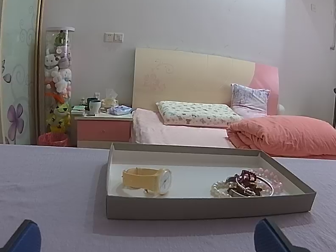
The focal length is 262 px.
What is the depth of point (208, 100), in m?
2.37
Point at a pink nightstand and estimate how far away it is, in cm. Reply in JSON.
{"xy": [103, 127], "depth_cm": 205.0}
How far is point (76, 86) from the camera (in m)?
2.26
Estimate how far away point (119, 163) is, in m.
0.49
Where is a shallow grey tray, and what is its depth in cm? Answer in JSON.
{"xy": [208, 207], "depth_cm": 33.1}
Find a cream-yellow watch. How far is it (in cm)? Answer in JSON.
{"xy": [147, 179], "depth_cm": 37.6}
